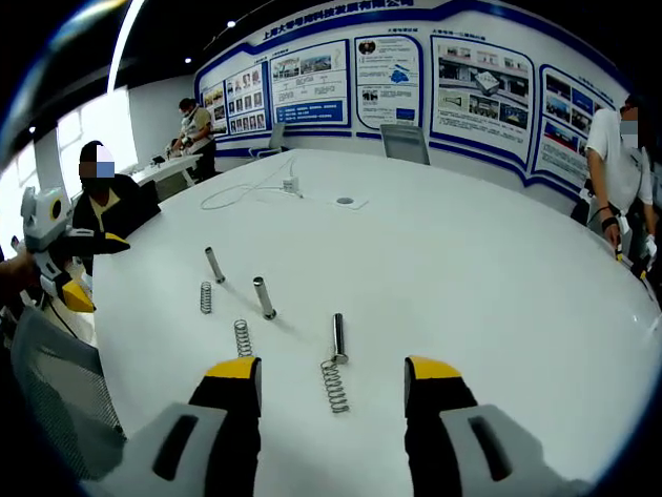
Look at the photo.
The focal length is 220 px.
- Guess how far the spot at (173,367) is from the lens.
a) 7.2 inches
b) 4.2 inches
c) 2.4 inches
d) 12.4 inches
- a
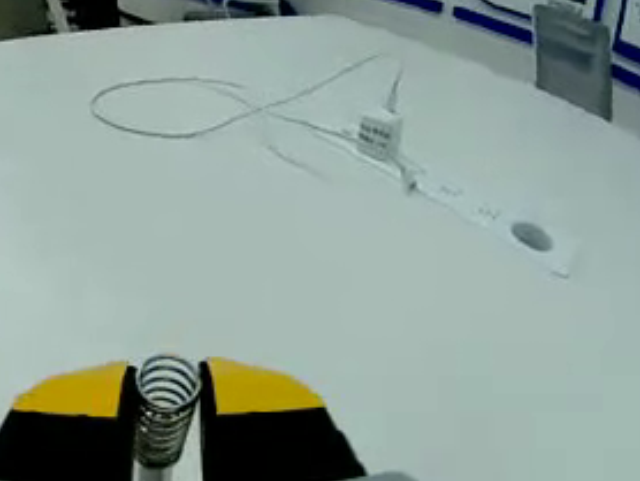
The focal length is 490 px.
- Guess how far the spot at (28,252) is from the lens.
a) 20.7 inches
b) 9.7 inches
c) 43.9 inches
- b
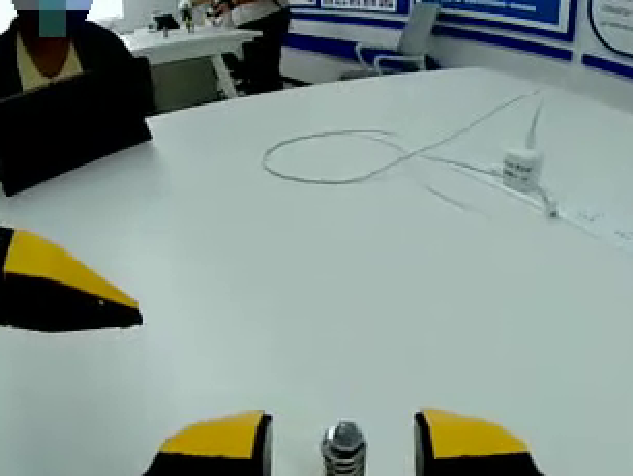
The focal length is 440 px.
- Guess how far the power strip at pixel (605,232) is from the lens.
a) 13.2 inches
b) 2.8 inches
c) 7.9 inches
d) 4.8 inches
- a
